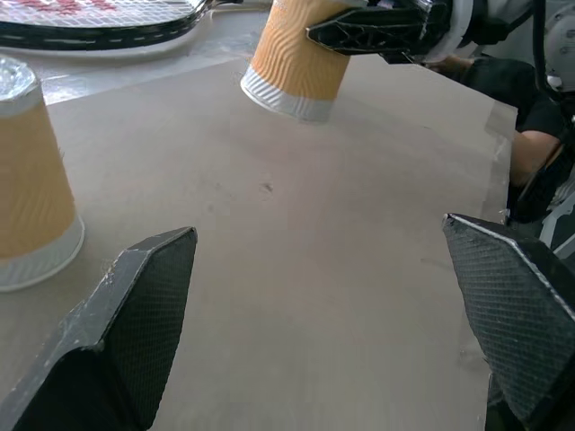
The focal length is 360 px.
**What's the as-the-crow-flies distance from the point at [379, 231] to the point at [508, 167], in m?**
Around 0.254 metres.

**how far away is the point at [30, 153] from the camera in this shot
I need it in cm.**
It's 13.6 centimetres away.

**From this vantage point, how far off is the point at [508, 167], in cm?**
Close to 41.1 centimetres.

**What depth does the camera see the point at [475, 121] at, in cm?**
It's 51.2 centimetres away.

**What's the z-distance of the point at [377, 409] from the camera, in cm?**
Depth: 15.8 centimetres.

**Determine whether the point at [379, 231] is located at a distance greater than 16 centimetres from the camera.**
yes

